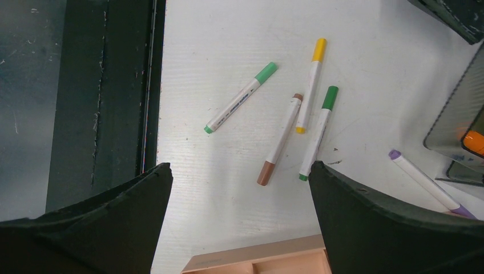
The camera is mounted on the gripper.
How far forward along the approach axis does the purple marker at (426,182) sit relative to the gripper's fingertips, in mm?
65 mm
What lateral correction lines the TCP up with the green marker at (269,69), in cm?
right: 3.6 cm
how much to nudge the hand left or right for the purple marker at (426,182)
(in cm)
right: 22.2 cm
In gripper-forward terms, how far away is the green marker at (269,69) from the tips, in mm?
188 mm
